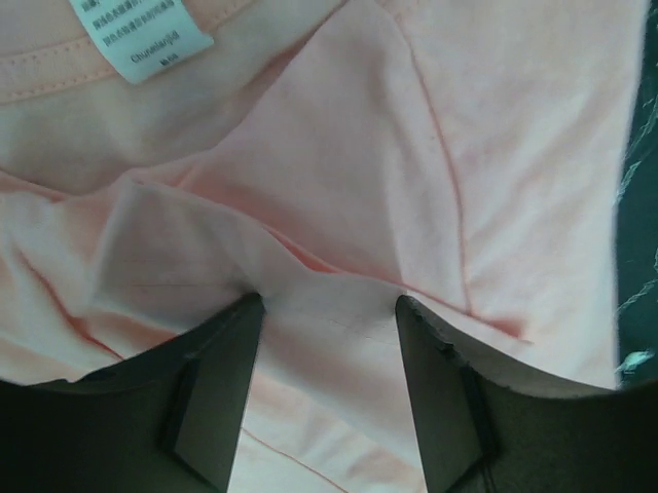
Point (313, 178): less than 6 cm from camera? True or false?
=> false
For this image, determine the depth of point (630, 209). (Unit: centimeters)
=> That's 16.1 cm.
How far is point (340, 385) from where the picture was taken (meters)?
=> About 0.163 m from the camera.
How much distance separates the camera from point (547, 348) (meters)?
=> Maybe 0.182 m.
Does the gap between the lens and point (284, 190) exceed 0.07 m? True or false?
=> true
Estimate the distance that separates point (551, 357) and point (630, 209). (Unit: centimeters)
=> The distance is about 7.4 cm.
